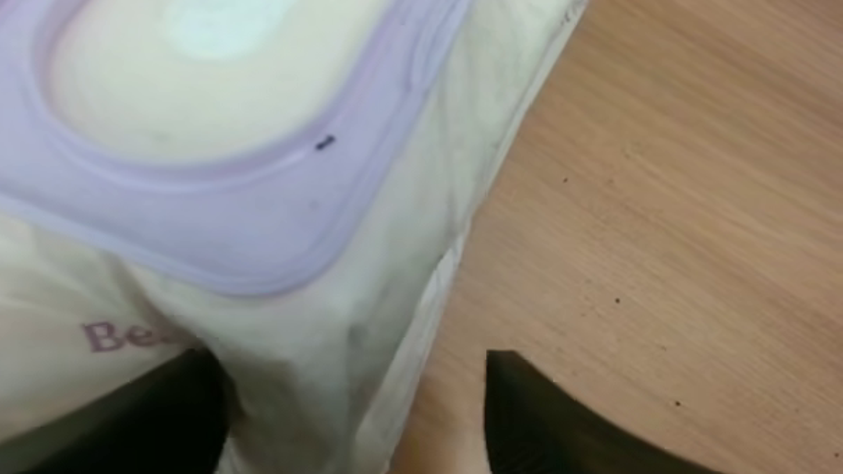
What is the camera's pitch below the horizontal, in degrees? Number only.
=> 61
